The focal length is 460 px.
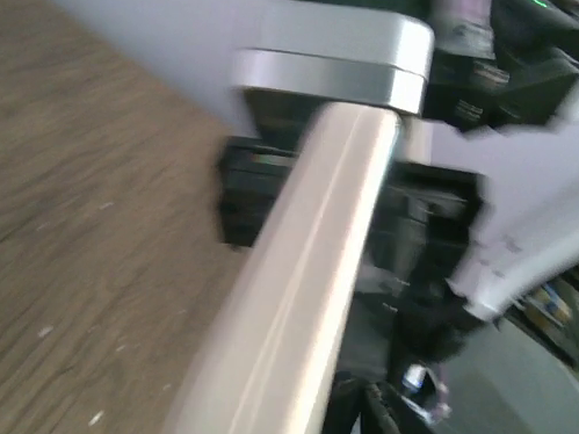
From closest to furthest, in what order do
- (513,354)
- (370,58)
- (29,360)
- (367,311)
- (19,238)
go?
(370,58)
(367,311)
(29,360)
(19,238)
(513,354)

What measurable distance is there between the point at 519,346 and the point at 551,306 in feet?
0.859

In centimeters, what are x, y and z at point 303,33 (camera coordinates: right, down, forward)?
(0.3, -4.4, 11.1)

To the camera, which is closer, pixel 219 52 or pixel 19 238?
pixel 19 238

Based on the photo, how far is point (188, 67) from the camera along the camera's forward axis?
0.735m

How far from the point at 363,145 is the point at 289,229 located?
0.025 metres

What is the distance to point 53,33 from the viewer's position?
24.54 inches

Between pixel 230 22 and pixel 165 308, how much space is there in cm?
45.9

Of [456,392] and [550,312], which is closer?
[456,392]

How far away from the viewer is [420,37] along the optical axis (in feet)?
0.363

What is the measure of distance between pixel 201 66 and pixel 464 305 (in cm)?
53.7

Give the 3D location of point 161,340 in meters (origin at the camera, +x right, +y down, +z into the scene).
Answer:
(-0.113, 0.109, 0.398)

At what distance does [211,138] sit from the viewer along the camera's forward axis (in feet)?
2.187

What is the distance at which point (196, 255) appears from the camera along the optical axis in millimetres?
492

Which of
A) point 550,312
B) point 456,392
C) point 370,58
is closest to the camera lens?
point 370,58

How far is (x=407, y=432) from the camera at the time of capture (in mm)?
72

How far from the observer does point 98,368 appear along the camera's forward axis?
13.75 inches

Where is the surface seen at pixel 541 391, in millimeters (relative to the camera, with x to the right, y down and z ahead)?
(413, 286, 715)

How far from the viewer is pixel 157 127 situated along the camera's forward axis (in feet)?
1.999

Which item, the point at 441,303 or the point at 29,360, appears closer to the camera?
the point at 29,360

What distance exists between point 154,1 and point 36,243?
460 mm

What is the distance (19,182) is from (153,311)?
17.4 cm

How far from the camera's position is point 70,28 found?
2.139 feet
